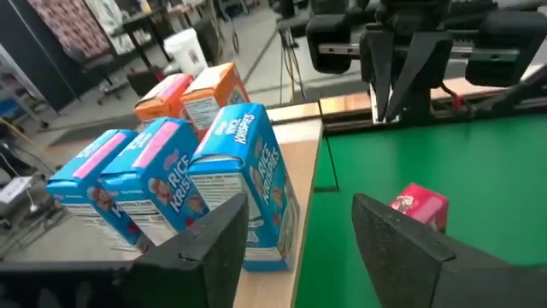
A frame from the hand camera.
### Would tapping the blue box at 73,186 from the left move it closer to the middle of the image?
Yes

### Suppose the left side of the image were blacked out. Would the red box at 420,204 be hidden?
No

